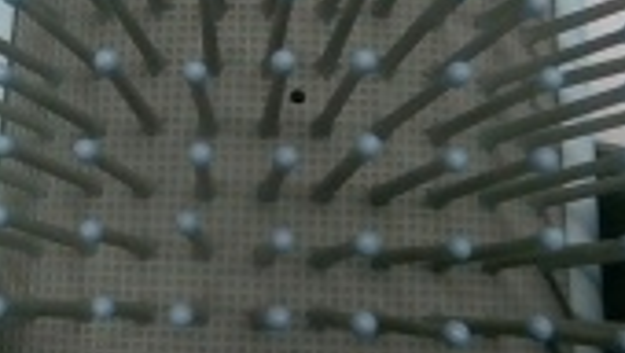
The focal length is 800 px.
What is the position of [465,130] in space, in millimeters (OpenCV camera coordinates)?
(15, -5, 83)

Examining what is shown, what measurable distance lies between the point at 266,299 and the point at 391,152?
20 millimetres

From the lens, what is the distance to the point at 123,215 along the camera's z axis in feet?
0.266

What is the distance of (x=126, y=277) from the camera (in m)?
0.081

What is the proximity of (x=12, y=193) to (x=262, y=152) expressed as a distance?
26mm

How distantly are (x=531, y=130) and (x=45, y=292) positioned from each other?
51 mm

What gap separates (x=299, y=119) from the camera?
85 mm

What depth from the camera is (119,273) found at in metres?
0.081

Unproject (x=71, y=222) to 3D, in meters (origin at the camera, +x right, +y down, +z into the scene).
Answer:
(-0.025, 0.005, 0.080)

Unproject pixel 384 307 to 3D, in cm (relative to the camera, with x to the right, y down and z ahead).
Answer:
(0.7, 1.3, 8.2)

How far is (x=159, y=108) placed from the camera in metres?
0.084

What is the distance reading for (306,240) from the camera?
8.3 cm

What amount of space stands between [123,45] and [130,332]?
3.0 centimetres

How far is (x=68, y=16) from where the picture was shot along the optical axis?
84 millimetres

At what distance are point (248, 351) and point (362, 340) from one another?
1.1 centimetres

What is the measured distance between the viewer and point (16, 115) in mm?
76

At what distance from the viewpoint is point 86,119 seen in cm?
7.8
